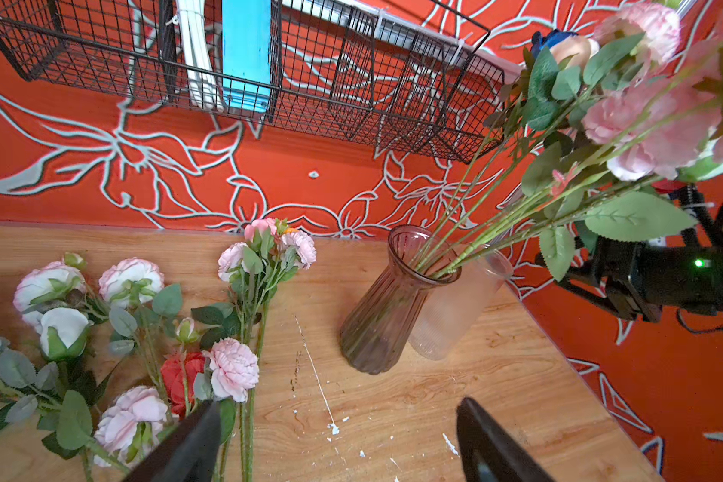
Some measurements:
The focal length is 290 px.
Teleop check — nudging the hand 10 centimeters forward, would it still be short of the vase seen at (x=374, y=334)?
Yes.

How far are the pincers' tips from the red rose seen at (x=170, y=369)?
About 33.0 centimeters.

From the tips of the fingers, how far forward along the approach axis is the pink bloom seen at (x=233, y=360)?
About 18.6 centimeters.

Left or right of the claw is the vase seen at (x=374, y=334)?
Right.

do i go right to grab the pink bloom seen at (x=233, y=360)?
No.

